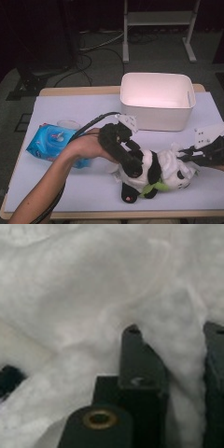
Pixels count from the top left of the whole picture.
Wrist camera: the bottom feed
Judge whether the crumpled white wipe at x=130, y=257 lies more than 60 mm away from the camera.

yes

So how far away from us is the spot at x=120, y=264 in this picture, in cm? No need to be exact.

10 cm.

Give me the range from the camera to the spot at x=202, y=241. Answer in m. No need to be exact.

Around 0.10 m.

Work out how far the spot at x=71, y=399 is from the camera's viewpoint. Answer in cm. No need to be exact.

Its depth is about 10 cm.

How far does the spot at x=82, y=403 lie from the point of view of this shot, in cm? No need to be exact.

Around 10 cm.

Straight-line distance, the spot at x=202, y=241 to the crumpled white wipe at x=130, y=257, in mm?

approx 20 mm

